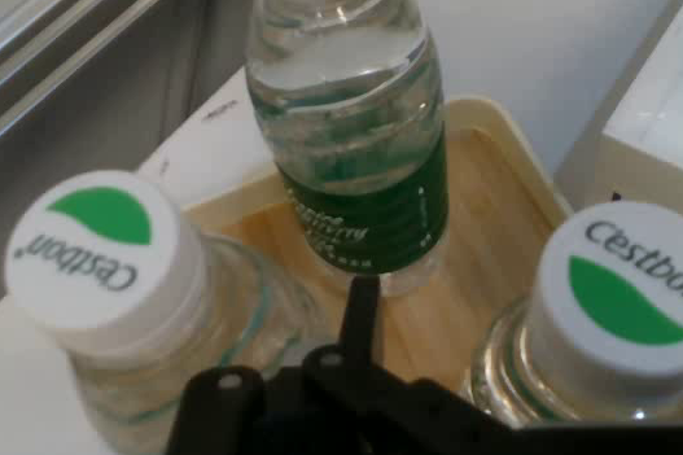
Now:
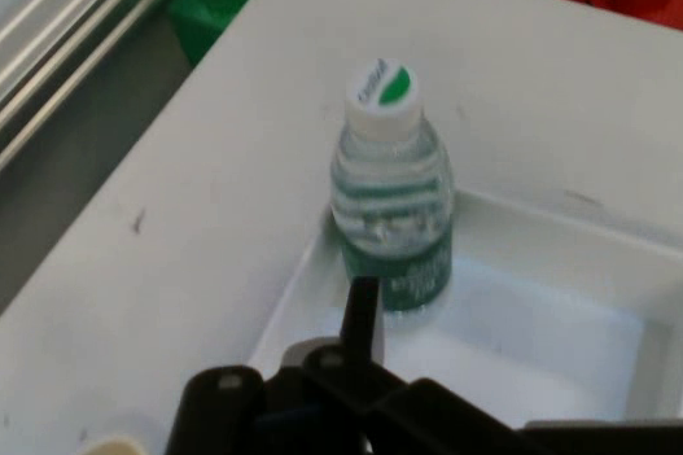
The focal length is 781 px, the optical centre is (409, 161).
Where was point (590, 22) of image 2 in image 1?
out of view
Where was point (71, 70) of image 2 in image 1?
out of view
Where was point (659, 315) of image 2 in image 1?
out of view
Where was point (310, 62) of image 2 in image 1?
out of view
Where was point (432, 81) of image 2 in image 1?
out of view
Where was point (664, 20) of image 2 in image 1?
out of view
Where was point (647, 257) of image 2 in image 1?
out of view
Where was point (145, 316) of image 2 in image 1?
[487, 7]
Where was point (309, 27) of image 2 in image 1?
out of view
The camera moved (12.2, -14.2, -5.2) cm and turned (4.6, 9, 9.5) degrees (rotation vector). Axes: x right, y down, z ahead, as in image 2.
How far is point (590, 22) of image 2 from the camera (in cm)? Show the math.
Same point in image 1: out of view, so can't triangulate
Estimated depth ~ 59.7 cm
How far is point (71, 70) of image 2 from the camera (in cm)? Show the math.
Same point in image 1: out of view, so can't triangulate
Estimated depth ~ 66.0 cm
